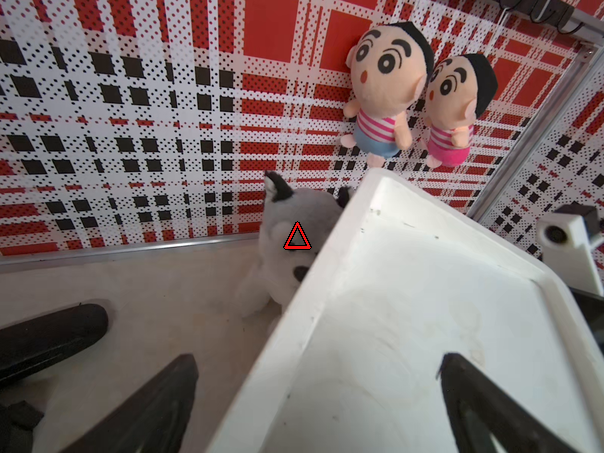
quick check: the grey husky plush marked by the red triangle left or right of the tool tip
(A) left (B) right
A
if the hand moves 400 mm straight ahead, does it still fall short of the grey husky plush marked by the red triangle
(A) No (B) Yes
A
